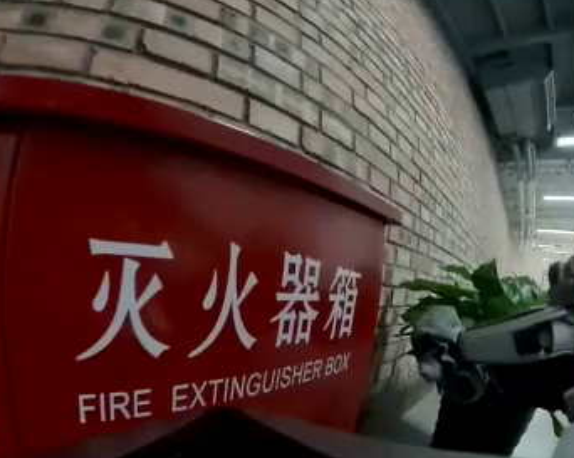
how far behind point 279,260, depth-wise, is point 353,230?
roughly 6.6 cm
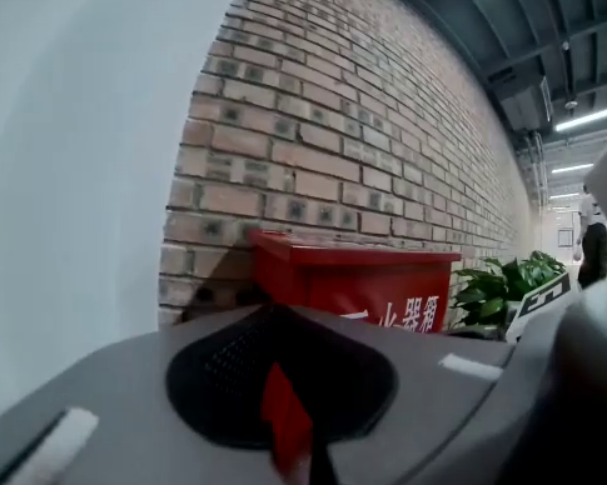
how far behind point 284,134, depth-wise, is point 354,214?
roughly 10.0 cm
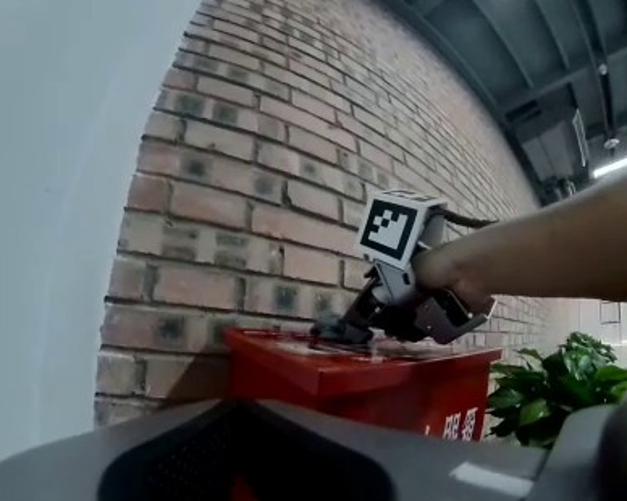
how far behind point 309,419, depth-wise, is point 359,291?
roughly 37.7 cm
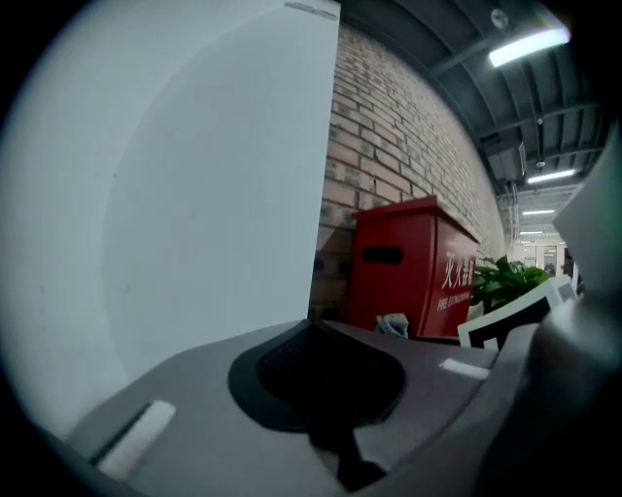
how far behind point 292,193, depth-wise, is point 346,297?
roughly 23.0 cm
